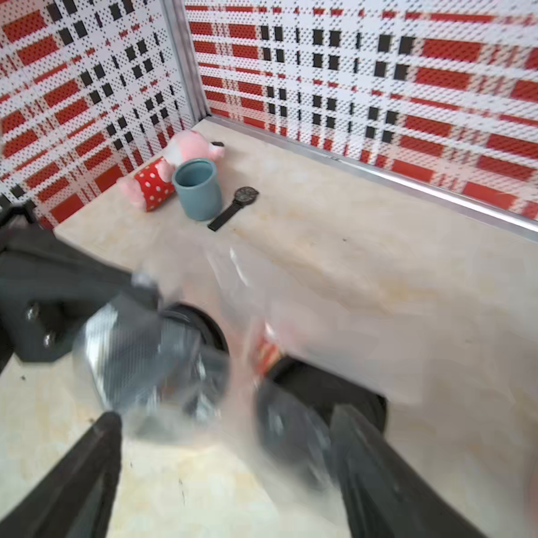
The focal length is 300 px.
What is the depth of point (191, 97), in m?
0.761
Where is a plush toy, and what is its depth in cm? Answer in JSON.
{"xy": [148, 187], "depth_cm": 53.3}
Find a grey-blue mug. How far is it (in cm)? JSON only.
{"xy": [196, 174], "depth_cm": 53.3}
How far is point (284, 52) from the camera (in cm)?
55.2
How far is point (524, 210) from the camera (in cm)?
44.4
